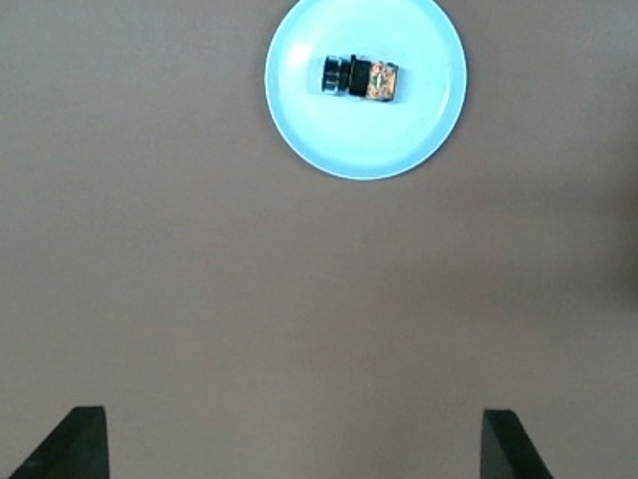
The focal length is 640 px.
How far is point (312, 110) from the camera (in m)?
0.605
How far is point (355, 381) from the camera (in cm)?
65.1
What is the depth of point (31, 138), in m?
0.627
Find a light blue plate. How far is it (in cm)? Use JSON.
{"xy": [374, 17], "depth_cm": 58.7}
